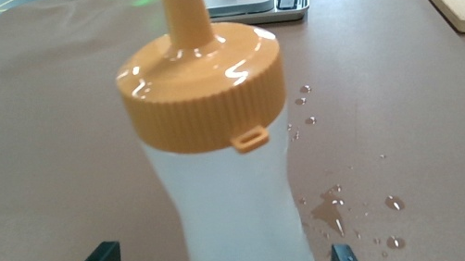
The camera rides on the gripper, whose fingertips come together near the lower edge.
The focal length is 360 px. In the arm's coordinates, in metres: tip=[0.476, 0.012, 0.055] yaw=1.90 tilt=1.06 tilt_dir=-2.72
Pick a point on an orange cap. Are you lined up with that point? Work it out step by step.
Orange cap: at (201, 89)
Spot straight below the gripper: (228, 251)
Offset right in the picture ≈ 0.013 m (measured parallel to the ground, though from here the point appears left of the landing spot)
Offset up in the picture ≈ -0.016 m (measured parallel to the ground, though from here the point appears above the landing spot)
Picture right, in the arm's axes = (cos(yaw), sin(yaw)) = (cos(1.90), sin(1.90)) = (-0.323, 0.946)
Picture up, in the arm's axes = (-sin(yaw), cos(yaw)) = (-0.946, -0.323)
Move = offset right * picture right + offset up * picture up = 0.013 * (-0.323, 0.946) + (-0.016) * (-0.946, -0.323) = (0.011, 0.017) m
New position = tip + move = (0.476, 0.012) + (0.011, 0.017) = (0.487, 0.029) m
Length of the move = sqrt(0.011^2 + 0.017^2) = 0.02025 m
Lined up (within 0.02 m)? 0.02025 >= 0.02, so no
